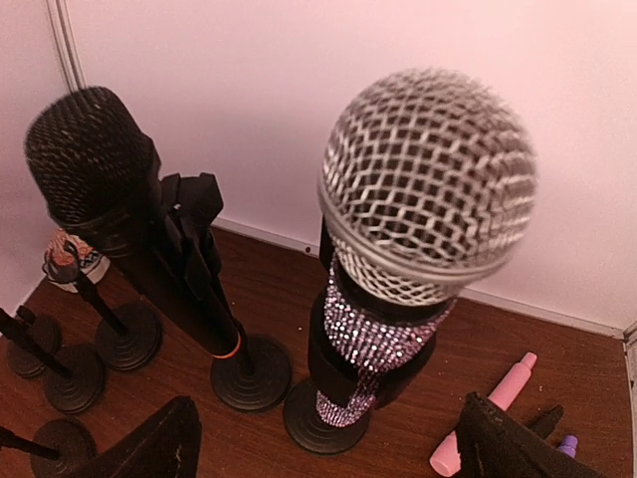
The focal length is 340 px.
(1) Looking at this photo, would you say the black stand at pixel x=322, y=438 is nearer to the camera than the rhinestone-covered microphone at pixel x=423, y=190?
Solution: No.
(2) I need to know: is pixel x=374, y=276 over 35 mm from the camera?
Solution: Yes.
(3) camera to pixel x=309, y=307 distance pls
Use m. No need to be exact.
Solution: Looks like 0.50 m.
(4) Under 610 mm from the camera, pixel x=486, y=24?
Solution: Yes.
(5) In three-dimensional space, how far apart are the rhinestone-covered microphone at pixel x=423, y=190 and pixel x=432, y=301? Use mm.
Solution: Somewhere around 32 mm.
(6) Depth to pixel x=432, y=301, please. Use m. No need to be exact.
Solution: 0.08 m.
